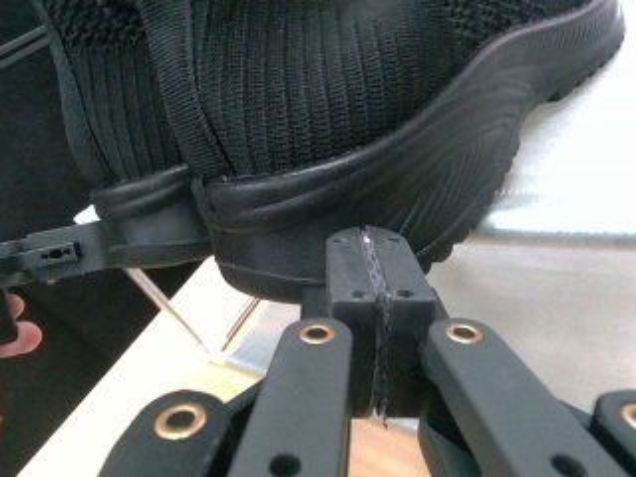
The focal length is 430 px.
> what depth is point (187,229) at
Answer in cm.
approximately 20.5 cm
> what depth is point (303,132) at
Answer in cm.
approximately 13.6 cm
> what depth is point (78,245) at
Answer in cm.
approximately 20.9 cm
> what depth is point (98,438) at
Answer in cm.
approximately 46.3 cm
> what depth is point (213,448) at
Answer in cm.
approximately 4.9 cm
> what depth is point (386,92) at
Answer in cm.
approximately 13.4 cm
